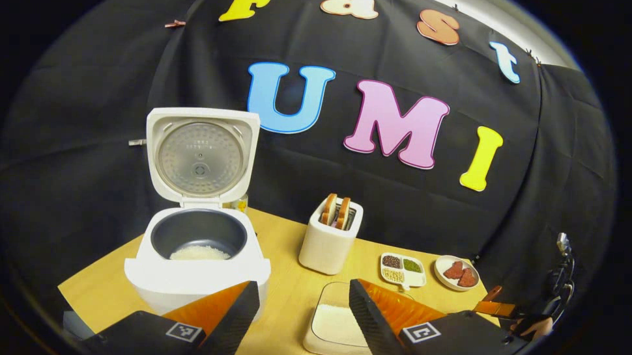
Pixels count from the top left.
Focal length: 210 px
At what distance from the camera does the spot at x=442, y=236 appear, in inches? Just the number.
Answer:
29.7
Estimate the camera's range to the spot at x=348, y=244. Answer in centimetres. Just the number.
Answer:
47.4
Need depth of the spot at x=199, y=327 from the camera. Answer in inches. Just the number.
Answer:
2.5
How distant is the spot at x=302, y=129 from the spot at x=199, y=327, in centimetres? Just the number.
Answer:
71.9
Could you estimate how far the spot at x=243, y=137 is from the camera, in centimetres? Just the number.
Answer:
41.0
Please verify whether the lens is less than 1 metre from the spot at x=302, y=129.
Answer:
Yes.
